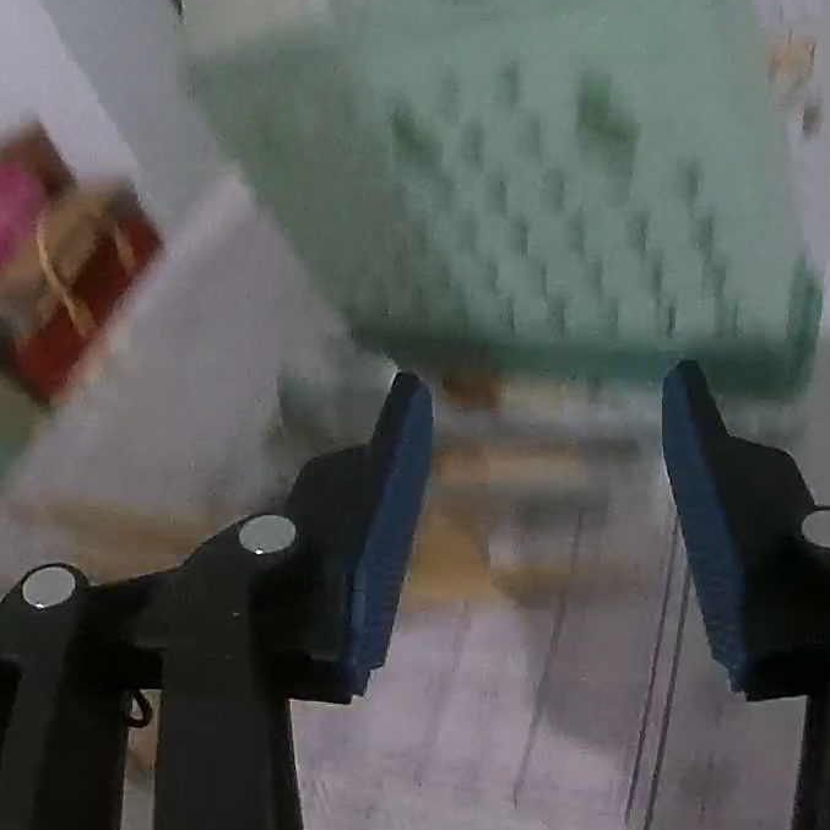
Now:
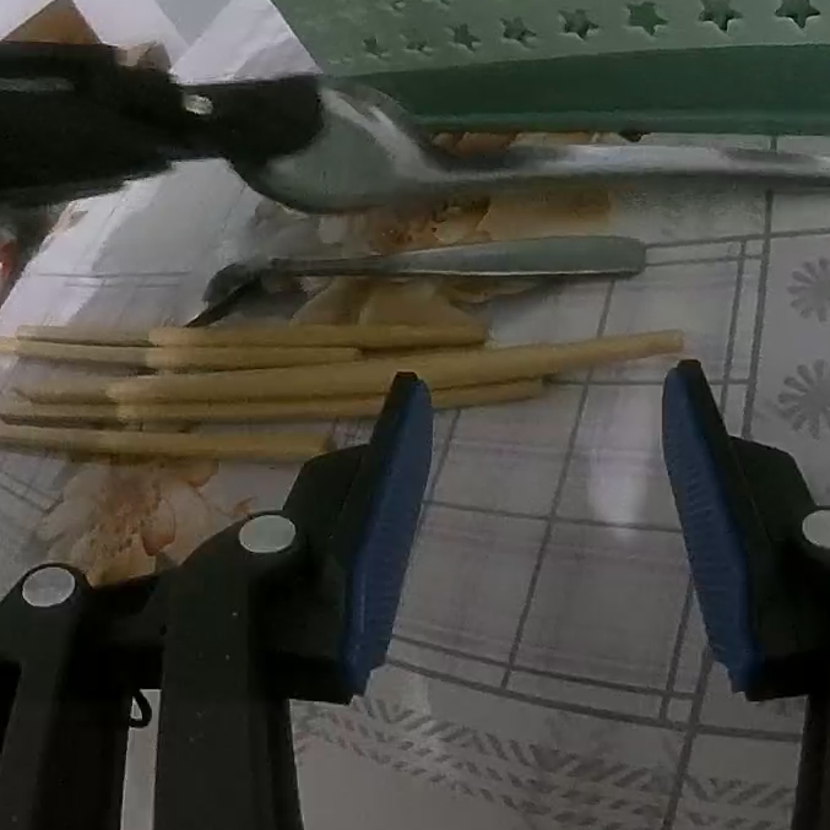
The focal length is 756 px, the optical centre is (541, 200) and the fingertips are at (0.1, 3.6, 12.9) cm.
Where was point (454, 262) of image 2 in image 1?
[454, 492]
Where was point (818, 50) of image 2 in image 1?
[742, 347]
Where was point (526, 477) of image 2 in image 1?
[512, 664]
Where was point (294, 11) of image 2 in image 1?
[307, 252]
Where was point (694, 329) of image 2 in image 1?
[645, 562]
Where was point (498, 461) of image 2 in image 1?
[490, 652]
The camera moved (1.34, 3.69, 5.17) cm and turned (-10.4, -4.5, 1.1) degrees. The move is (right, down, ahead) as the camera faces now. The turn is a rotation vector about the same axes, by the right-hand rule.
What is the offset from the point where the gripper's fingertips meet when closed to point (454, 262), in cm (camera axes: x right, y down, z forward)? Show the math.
Match in image 1: (454, 492)
Lens distortion: too large to triangulate
Estimated depth ≈ 19.4 cm
Right of the camera = (x − centre x) × depth ÷ focal length = (454 − 541) × 19.4 ÷ 756 = -2.2 cm
Down from the camera = (y − centre y) × depth ÷ focal length = (262 − 200) × 19.4 ÷ 756 = 1.6 cm
Offset = (right, down, depth) − fingertips = (-2.2, 1.6, 19.4) − (0.1, 3.6, 12.9) = (-2.3, -2.0, 6.5) cm
If I closed now, would that point be between the fingertips? no
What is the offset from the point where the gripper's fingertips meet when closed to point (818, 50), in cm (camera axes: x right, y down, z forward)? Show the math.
Match in image 1: (742, 347)
Lens distortion: too large to triangulate
Estimated depth ≈ 15.9 cm
Right of the camera ≈ 6.2 cm
Down from the camera ≈ -3.4 cm
Offset = (right, down, depth) − fingertips = (6.2, -3.4, 15.9) − (0.1, 3.6, 12.9) = (6.1, -7.0, 3.0) cm
If I closed now, would that point be between the fingertips? no
